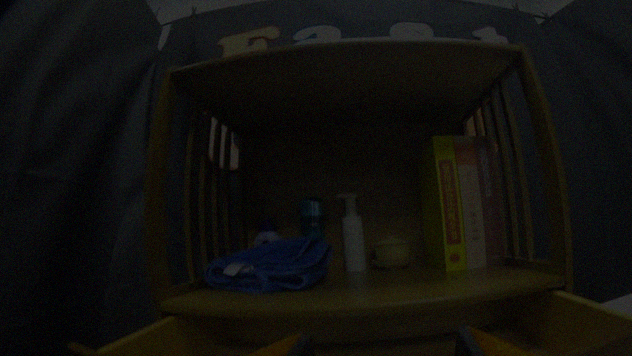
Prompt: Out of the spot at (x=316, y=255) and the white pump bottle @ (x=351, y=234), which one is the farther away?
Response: That's the white pump bottle @ (x=351, y=234).

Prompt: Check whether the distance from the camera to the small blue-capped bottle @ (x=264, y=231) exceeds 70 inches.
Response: no

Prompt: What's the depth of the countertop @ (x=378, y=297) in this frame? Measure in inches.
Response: About 14.1 inches.

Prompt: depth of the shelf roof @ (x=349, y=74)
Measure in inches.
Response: Close to 21.2 inches.

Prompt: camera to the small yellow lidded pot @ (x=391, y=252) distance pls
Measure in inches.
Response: About 24.5 inches.

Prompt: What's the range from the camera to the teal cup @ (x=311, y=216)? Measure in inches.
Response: It's roughly 27.7 inches from the lens.

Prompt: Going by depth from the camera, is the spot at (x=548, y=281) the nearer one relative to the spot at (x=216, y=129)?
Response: yes

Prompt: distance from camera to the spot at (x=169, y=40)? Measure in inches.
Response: 65.2 inches, roughly.

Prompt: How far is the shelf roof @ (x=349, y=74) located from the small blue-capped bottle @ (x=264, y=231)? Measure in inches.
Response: Just about 17.2 inches.

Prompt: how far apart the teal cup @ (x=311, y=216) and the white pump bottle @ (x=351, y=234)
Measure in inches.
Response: Somewhere around 4.0 inches.

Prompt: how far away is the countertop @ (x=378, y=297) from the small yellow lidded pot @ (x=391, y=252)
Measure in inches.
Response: I'd say 10.9 inches.

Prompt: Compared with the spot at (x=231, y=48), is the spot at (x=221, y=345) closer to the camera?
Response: yes

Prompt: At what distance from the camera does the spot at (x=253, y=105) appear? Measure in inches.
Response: I'd estimate 26.1 inches.

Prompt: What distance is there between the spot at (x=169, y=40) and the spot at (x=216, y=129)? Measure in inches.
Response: I'd say 59.6 inches.

